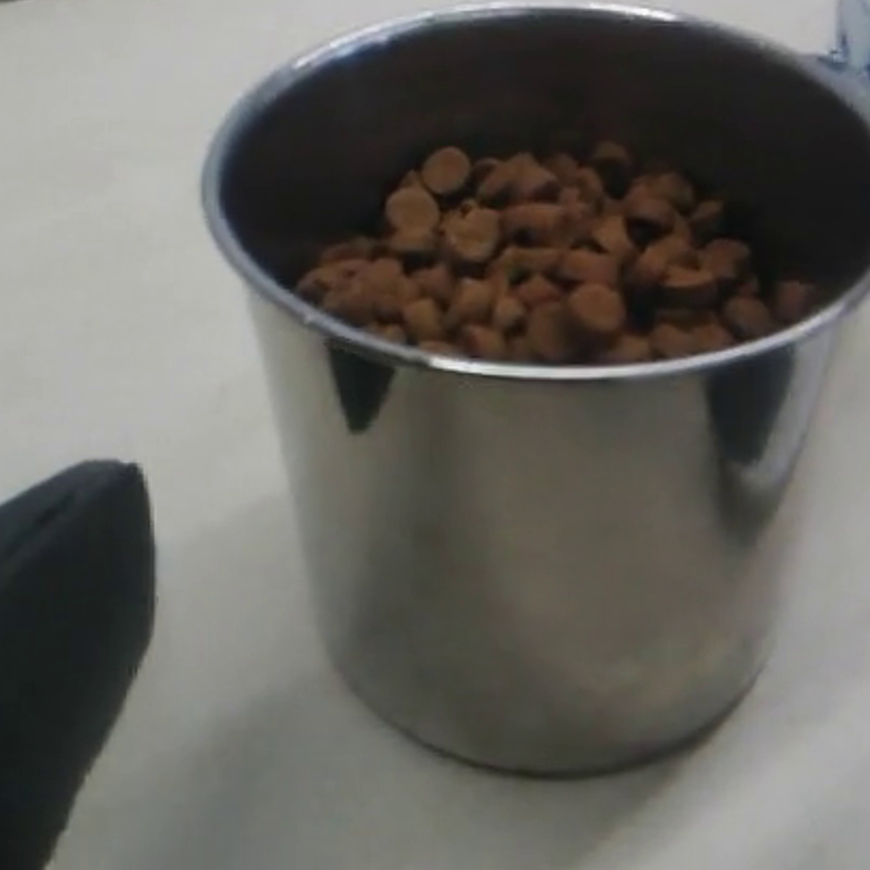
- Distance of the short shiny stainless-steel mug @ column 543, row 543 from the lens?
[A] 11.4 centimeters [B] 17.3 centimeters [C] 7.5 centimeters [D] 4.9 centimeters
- A
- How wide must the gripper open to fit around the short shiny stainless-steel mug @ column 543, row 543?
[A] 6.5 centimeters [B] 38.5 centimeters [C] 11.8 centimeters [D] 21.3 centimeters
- A
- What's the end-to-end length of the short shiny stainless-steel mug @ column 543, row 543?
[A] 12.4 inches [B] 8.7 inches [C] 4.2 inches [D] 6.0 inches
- C
